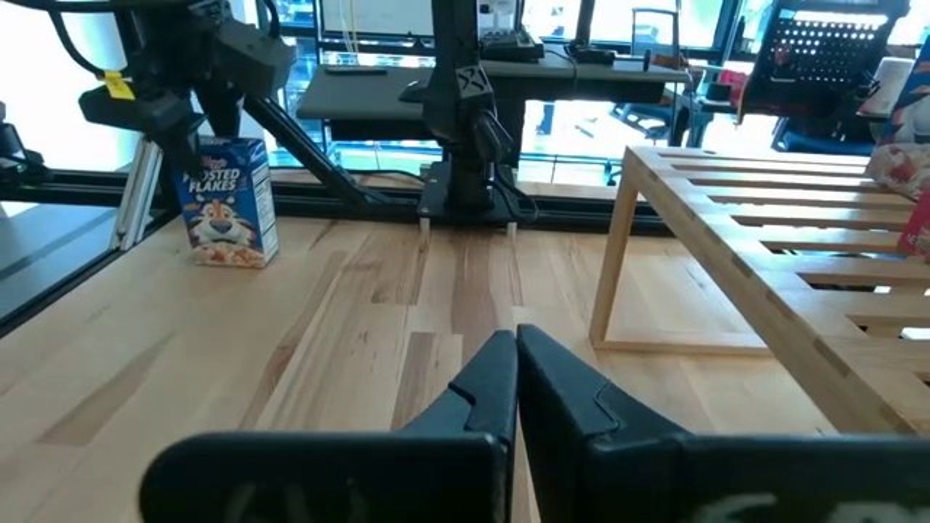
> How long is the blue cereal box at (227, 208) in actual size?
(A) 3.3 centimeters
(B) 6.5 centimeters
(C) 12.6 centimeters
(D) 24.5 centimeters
C
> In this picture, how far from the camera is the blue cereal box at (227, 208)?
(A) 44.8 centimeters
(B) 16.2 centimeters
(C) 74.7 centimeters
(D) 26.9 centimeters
A
